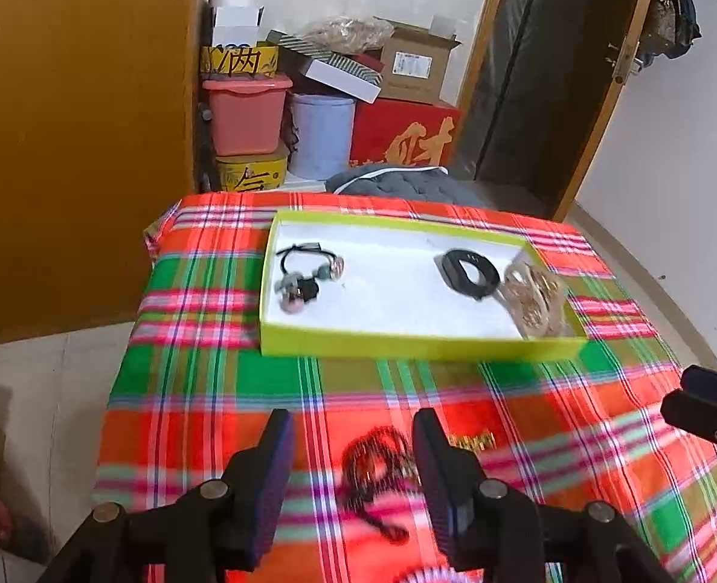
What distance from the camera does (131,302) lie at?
2.617ft

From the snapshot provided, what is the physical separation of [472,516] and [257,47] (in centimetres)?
99.3

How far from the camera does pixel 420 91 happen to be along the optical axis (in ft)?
3.530

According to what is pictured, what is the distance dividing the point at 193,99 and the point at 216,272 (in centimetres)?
50.9

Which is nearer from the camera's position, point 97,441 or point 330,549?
point 330,549

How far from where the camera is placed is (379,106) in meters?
1.041

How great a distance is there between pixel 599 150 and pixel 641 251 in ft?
1.986

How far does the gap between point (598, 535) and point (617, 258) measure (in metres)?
2.113

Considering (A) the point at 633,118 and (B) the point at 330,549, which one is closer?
(B) the point at 330,549

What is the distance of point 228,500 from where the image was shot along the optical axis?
2.69 inches

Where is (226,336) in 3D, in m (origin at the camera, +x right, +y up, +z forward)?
(-0.099, -0.032, 0.265)

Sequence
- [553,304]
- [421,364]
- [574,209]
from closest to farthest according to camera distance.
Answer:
[421,364] → [553,304] → [574,209]

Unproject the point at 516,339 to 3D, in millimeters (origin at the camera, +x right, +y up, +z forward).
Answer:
(123, -36, 271)

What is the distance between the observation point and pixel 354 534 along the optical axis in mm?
175

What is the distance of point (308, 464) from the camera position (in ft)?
0.668

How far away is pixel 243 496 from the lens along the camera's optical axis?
71 millimetres

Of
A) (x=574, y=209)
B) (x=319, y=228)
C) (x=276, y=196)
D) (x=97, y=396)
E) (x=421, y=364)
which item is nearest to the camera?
(x=421, y=364)

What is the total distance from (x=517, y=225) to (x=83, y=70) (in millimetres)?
749

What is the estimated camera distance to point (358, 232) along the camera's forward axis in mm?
371

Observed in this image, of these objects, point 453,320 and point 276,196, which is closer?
point 453,320

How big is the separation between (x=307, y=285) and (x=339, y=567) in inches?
8.10

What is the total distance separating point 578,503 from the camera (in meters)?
0.201

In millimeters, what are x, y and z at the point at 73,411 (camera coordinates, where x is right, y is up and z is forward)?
(-649, -258, 629)
